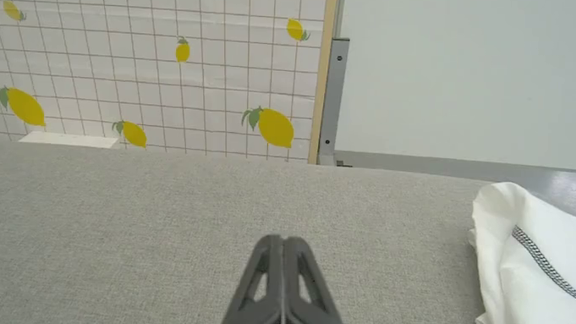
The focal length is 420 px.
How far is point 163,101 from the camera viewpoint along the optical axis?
95.9 centimetres

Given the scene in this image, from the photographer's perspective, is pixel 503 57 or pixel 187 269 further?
pixel 503 57

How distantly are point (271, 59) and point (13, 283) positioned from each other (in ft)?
2.389

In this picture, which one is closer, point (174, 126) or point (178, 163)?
point (178, 163)

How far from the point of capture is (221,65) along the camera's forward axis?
0.917 metres

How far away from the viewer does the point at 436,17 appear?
1.018 m

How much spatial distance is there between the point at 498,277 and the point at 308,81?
2.288ft

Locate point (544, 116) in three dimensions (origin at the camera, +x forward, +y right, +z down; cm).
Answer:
(111.6, 65.7, -11.4)

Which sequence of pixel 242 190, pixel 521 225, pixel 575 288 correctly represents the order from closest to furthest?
pixel 575 288 → pixel 521 225 → pixel 242 190

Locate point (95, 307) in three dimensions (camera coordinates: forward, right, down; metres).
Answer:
(0.248, -0.121, 0.091)

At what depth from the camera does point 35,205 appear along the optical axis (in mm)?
338

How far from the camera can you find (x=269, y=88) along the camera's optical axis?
3.069 ft

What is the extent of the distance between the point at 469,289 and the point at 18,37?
1.008m

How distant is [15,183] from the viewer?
37.0cm

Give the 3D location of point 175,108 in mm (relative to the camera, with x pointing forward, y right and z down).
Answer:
(965, -257, -120)

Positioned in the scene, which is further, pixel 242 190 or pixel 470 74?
pixel 470 74

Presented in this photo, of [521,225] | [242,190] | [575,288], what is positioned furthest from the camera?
[242,190]

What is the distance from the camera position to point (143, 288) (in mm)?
266

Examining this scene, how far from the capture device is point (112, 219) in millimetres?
329

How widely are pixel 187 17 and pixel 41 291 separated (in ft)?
2.382

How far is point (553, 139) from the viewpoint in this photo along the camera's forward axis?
3.749 feet

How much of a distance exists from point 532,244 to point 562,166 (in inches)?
41.37

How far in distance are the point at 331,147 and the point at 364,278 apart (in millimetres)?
853
